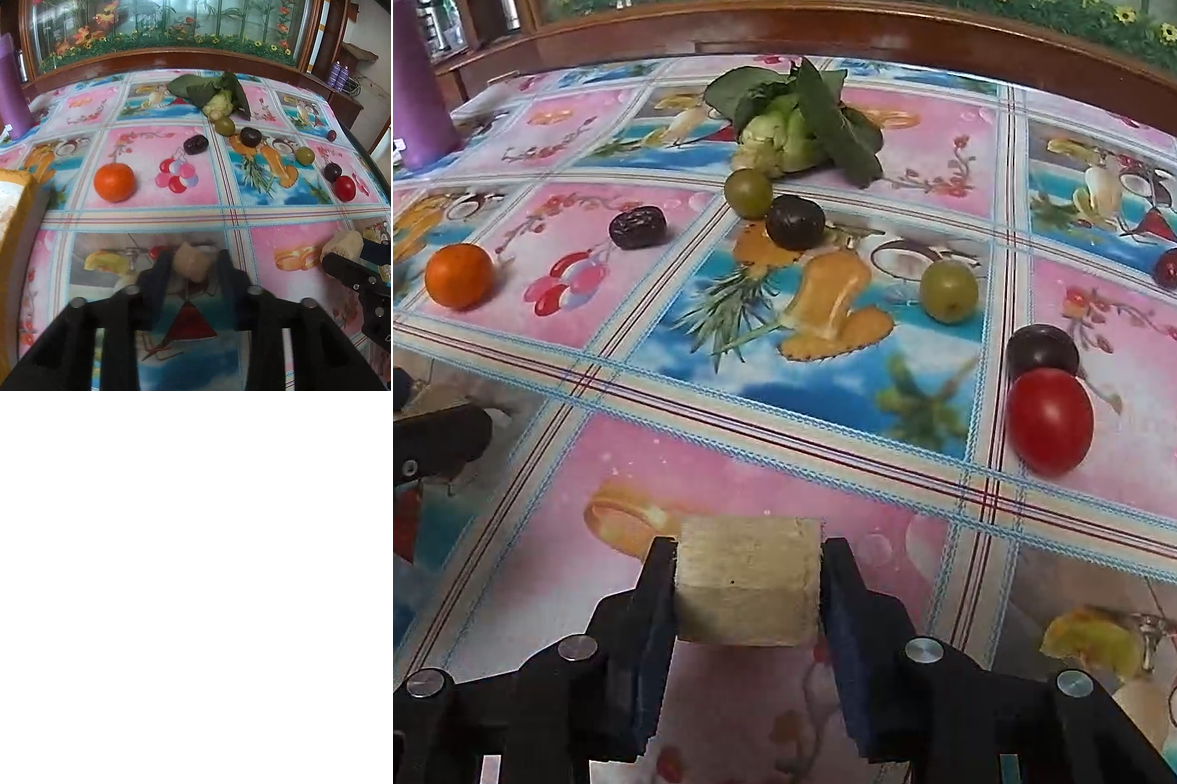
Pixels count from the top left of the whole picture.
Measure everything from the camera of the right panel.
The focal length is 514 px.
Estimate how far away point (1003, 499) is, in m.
0.141
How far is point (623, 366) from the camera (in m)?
0.187
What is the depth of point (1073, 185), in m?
0.239
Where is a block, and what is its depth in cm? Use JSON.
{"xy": [750, 582], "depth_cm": 10.0}
